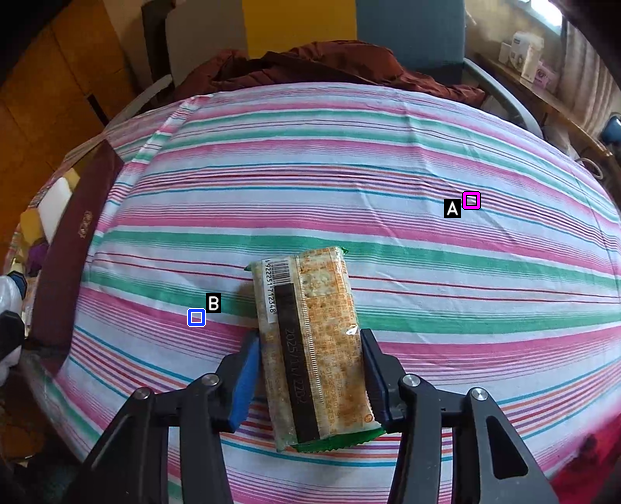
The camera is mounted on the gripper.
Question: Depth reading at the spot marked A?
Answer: Approx. 163 mm

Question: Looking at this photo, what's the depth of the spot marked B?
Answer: Approx. 141 mm

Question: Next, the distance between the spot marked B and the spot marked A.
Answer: Approx. 231 mm

